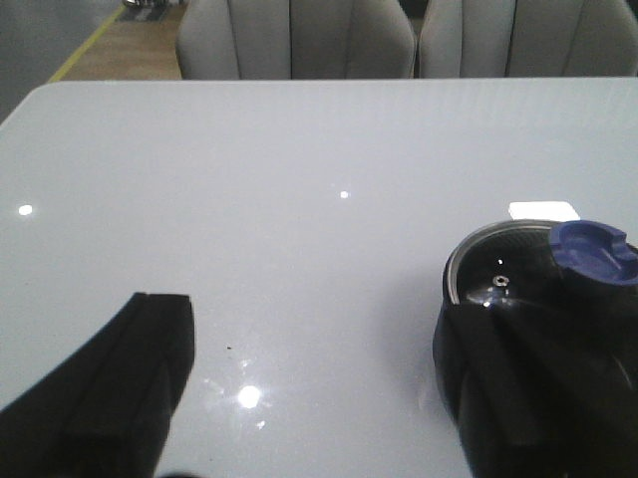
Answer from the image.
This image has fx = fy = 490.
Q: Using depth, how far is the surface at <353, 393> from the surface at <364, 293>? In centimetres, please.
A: That's roughly 10.5cm.
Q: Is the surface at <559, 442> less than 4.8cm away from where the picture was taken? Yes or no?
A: No
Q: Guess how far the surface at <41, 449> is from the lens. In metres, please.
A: Roughly 0.066m.
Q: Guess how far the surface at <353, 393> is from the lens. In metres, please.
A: The depth is 0.382m.
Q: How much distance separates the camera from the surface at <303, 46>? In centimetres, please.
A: I'd say 109.4cm.
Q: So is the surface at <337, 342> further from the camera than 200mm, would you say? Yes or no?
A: Yes
